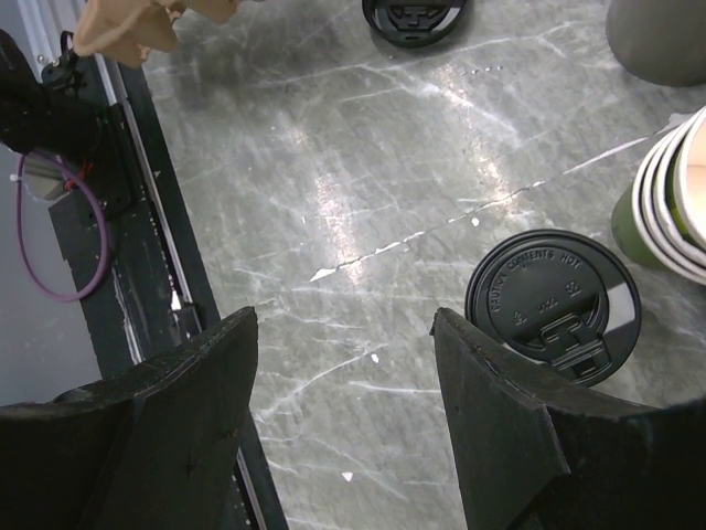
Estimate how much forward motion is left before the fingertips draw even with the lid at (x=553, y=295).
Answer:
5.3 cm along the approach axis.
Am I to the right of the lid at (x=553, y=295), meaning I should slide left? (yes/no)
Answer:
no
